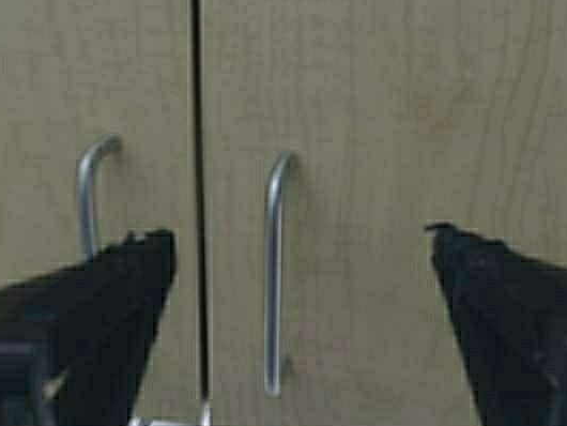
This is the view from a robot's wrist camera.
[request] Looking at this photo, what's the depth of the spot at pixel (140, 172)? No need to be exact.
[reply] About 310 mm from the camera.
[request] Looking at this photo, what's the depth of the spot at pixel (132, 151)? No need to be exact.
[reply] About 308 mm from the camera.
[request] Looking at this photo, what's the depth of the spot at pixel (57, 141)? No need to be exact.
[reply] About 314 mm from the camera.
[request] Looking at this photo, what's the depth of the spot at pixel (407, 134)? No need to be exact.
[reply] About 276 mm from the camera.
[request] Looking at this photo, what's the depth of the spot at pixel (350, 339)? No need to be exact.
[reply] About 309 mm from the camera.
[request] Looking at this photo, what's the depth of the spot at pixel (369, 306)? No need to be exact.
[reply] About 301 mm from the camera.
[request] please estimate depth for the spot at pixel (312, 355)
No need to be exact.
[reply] 317 mm from the camera.
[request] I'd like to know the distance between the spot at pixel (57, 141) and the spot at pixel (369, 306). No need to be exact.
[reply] ~157 mm
